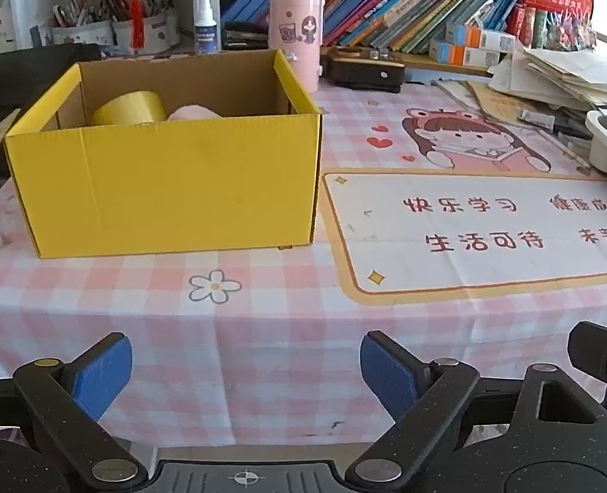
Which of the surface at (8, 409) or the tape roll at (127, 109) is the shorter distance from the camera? the surface at (8, 409)
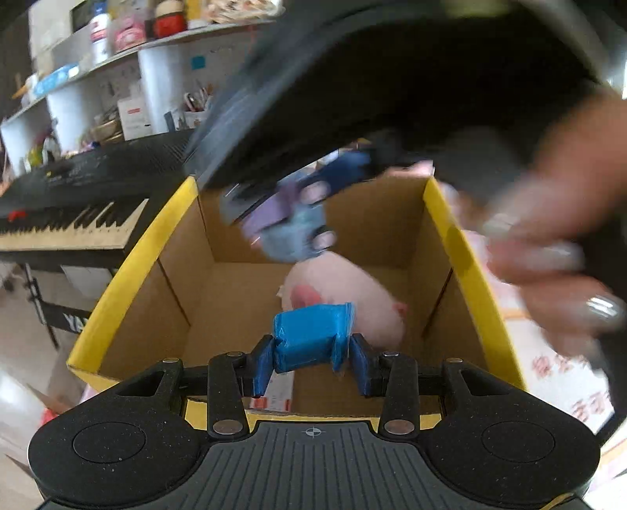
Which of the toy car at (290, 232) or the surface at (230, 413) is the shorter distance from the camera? the surface at (230, 413)
